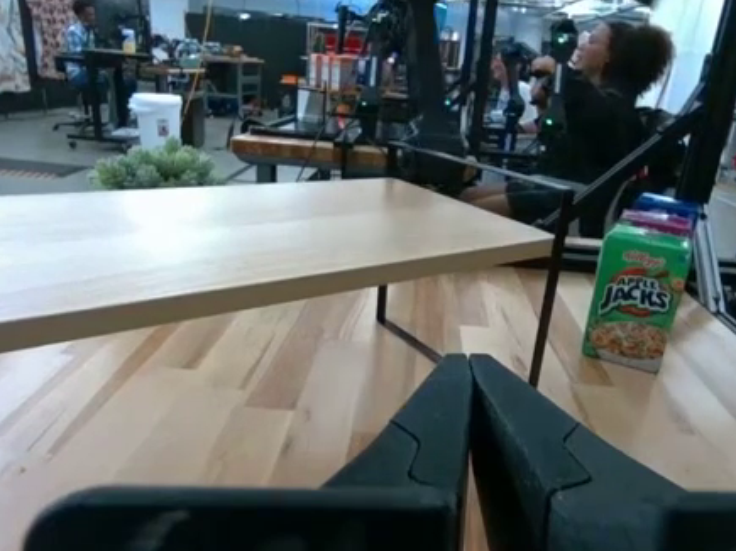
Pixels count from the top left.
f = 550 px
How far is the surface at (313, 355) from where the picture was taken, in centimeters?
Around 49.8 centimeters.
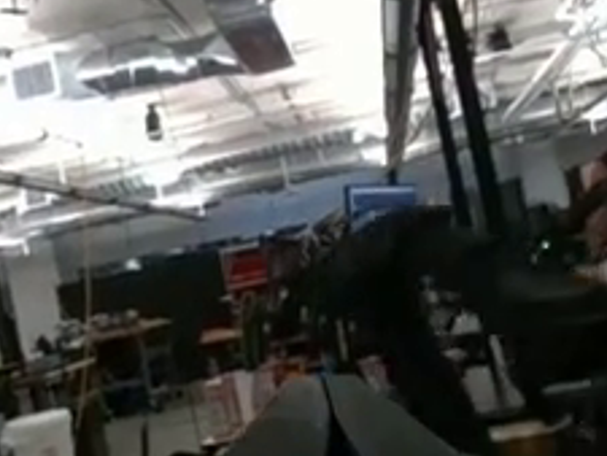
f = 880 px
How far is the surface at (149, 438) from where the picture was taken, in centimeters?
Around 563.4 centimeters.
